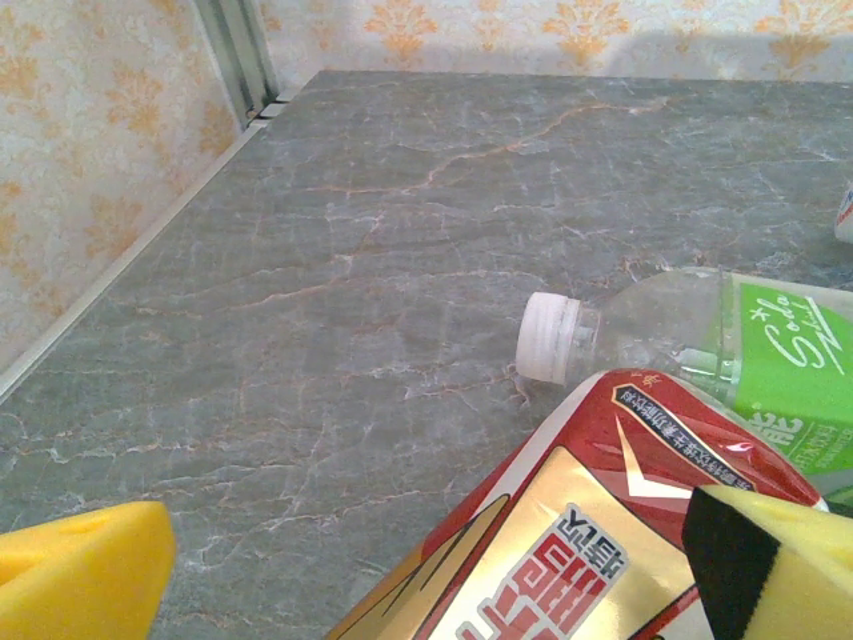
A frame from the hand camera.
**If some code reports x(the green-labelled bottle at 747,354) > x(the red-and-gold labelled bottle at 573,534) for this photo, which way across the image, right or left, does its x-axis run?**
Right

**Were the wrist camera rolled upside down about its lens axis, would the green-labelled bottle at 747,354 show up to the right or left of the red-and-gold labelled bottle at 573,534?**
Left

